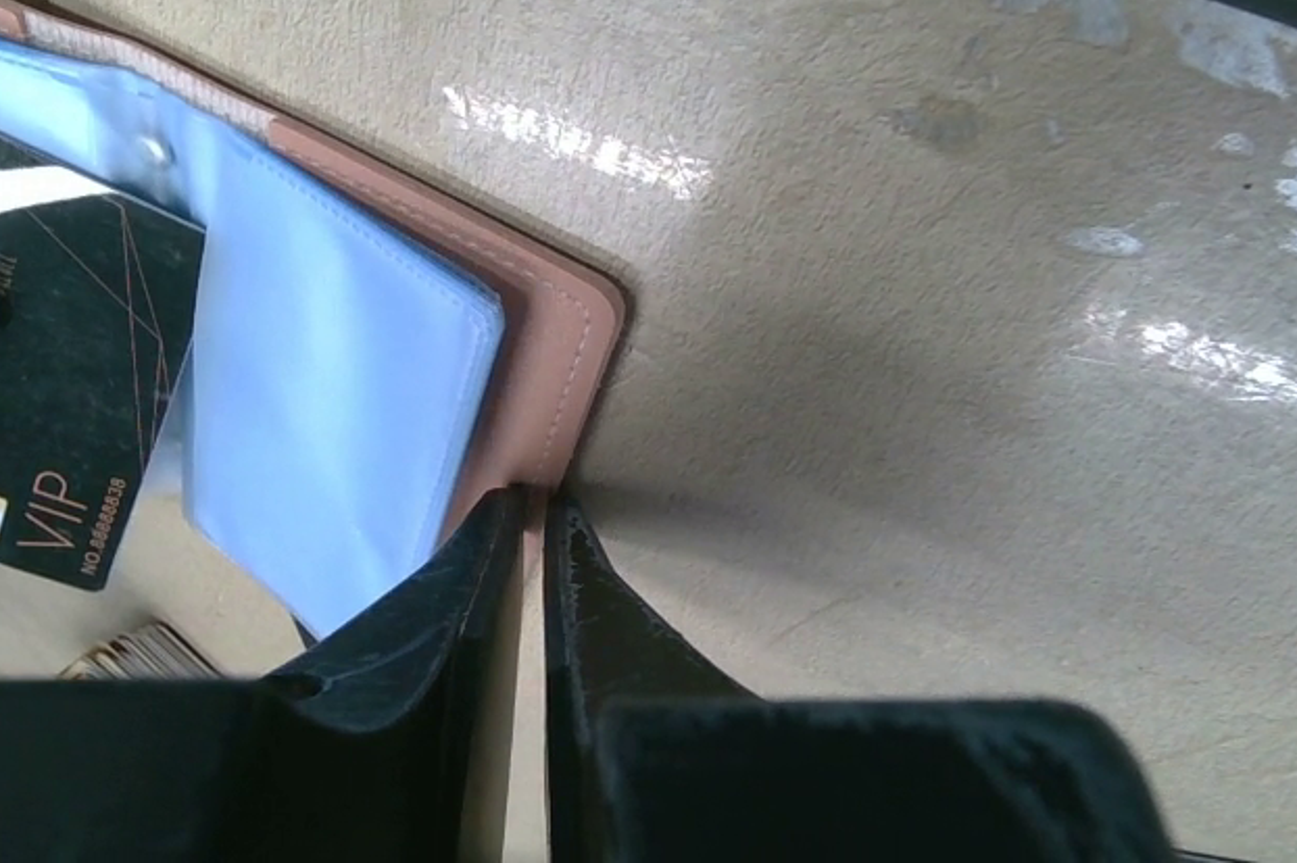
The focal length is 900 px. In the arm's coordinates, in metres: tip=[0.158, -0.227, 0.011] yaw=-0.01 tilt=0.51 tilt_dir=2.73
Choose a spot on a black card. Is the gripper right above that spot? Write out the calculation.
Black card: at (1, 467)
Spot straight below the gripper: (548, 499)
Gap right in the picture ~ -0.099 m
Gap up in the picture ~ -0.008 m (measured parallel to the ground, though from here the point appears above the landing spot)
Picture right, in the arm's axes = (cos(yaw), sin(yaw)) = (cos(-0.01), sin(-0.01)) = (1.000, -0.010)
Picture up, in the arm's axes = (-sin(yaw), cos(yaw)) = (0.010, 1.000)
Move = gap right * picture right + gap up * picture up = -0.099 * (1.000, -0.010) + (-0.008) * (0.010, 1.000) = (-0.099, -0.007) m
Goal = tip + move = (0.158, -0.227) + (-0.099, -0.007) = (0.059, -0.234) m
Distance to move = sqrt((-0.099)**2 + (-0.007)**2) = 0.099 m
Lined up (within 0.02 m)? 0.099 >= 0.02, so no
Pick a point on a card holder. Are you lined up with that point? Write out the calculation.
Card holder: at (345, 322)
Spot straight below the gripper: (548, 499)
Gap right in the picture ~ -0.031 m
Gap up in the picture ~ 0.032 m
Picture right, in the arm's axes = (cos(yaw), sin(yaw)) = (cos(-0.01), sin(-0.01)) = (1.000, -0.010)
Picture up, in the arm's axes = (-sin(yaw), cos(yaw)) = (0.010, 1.000)
Move = gap right * picture right + gap up * picture up = -0.031 * (1.000, -0.010) + 0.032 * (0.010, 1.000) = (-0.031, 0.032) m
Goal = tip + move = (0.158, -0.227) + (-0.031, 0.032) = (0.127, -0.195) m
Distance to move = sqrt((-0.031)**2 + 0.032**2) = 0.045 m
Lined up (within 0.02 m)? 0.045 >= 0.02, so no
